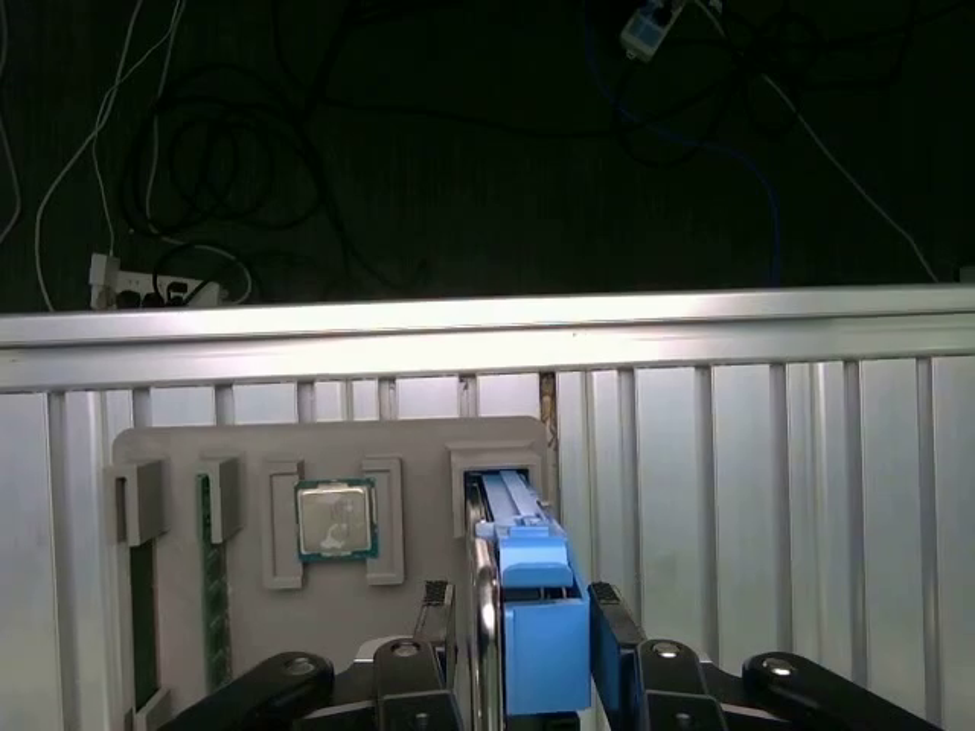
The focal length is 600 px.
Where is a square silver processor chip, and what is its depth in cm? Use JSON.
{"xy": [332, 509], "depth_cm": 27.3}
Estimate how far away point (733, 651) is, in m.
0.305
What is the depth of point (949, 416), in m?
0.311
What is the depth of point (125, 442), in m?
0.280
